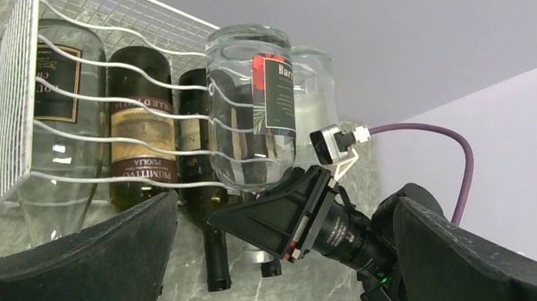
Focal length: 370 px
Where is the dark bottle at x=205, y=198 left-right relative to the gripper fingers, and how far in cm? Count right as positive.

-11.3

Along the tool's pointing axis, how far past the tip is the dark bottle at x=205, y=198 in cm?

17.2

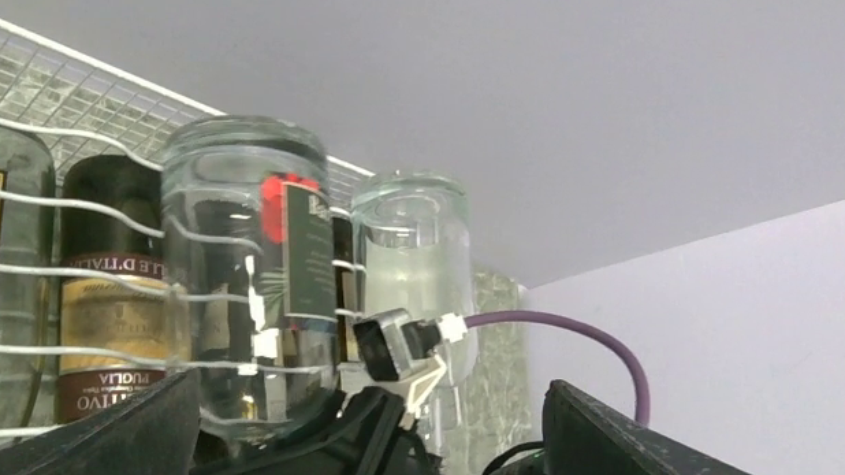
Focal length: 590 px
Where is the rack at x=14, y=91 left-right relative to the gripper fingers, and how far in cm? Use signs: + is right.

-26.4

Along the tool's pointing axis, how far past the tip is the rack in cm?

30.0

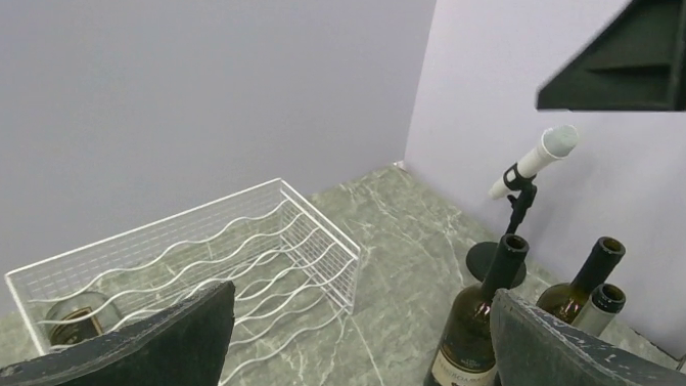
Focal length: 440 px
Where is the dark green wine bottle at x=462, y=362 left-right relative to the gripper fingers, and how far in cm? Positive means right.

10.3

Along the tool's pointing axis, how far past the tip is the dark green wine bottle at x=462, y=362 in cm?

13.9

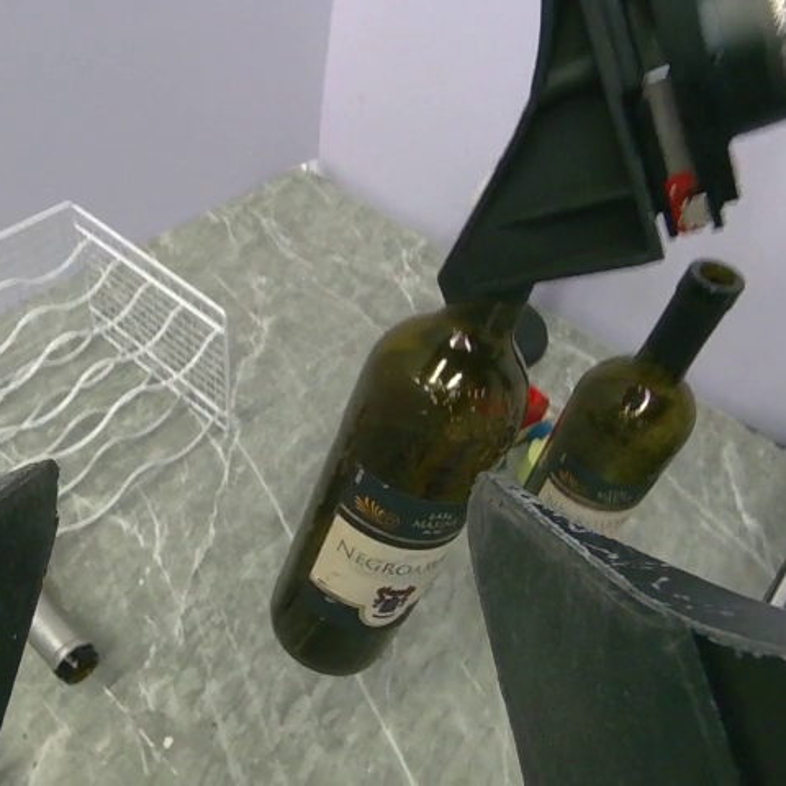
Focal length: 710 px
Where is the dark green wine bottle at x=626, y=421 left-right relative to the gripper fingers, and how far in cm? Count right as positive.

21.1

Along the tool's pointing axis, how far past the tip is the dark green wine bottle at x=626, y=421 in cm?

18.3

